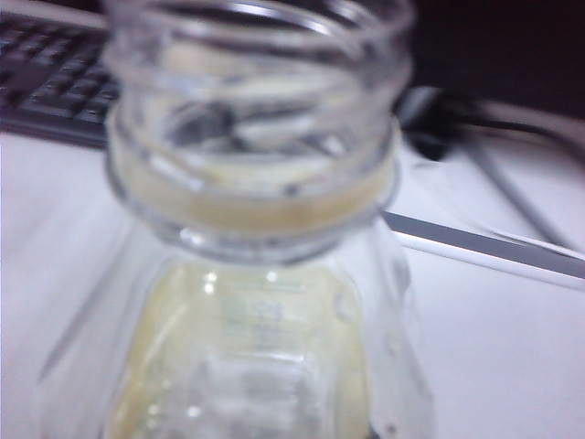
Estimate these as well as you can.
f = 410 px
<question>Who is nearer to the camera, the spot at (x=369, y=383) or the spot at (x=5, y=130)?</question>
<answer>It's the spot at (x=369, y=383).</answer>
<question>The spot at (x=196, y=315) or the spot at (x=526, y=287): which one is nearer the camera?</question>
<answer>I'd say the spot at (x=196, y=315).</answer>
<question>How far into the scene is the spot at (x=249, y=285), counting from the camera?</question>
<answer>I'd estimate 23.7 cm.</answer>
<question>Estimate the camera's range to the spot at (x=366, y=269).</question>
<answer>26.0 cm from the camera.</answer>
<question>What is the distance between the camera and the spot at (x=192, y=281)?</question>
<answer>Depth: 23.2 cm.</answer>
